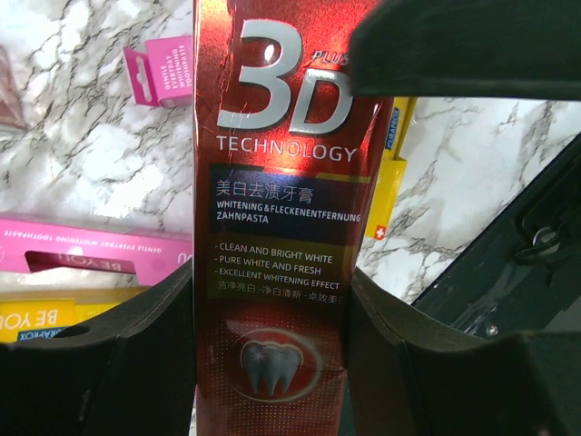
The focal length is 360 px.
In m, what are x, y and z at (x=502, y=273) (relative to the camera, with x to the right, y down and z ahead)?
(0.198, 0.049, 0.333)

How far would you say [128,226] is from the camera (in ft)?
0.834

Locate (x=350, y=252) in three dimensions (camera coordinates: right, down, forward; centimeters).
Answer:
(1.8, 0.9, 10.9)

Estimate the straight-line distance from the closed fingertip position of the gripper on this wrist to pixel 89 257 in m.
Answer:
0.147

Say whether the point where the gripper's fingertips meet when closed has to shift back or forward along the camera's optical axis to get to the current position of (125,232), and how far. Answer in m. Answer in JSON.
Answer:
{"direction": "forward", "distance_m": 0.078}

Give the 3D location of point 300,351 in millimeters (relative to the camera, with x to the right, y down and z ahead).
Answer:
(2, 42, 117)

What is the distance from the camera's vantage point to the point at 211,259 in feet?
0.359

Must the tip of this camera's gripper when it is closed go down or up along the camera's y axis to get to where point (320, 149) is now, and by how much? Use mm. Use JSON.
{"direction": "up", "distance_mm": 39}

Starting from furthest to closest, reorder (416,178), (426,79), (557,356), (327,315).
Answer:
(416,178) → (327,315) → (426,79) → (557,356)

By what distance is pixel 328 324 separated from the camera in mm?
99

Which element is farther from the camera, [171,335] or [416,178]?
[416,178]

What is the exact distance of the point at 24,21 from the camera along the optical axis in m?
0.229

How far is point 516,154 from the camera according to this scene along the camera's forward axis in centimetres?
32.3

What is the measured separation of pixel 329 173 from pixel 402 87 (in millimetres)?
36

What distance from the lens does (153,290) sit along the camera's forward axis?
105 mm

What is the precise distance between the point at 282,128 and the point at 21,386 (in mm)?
81

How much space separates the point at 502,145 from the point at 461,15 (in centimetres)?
30.4

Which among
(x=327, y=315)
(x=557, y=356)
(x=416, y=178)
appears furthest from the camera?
(x=416, y=178)

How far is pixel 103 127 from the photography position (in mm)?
246

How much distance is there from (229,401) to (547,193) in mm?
343

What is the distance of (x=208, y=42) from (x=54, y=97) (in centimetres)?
20.3

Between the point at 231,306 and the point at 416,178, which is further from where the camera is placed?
the point at 416,178

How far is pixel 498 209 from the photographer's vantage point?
326mm

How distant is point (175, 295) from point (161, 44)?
0.607 feet

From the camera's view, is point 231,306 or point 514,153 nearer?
point 231,306

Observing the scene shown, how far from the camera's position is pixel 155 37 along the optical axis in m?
0.247

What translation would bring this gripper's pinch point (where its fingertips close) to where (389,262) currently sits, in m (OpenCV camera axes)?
(0.090, 0.016, 0.158)
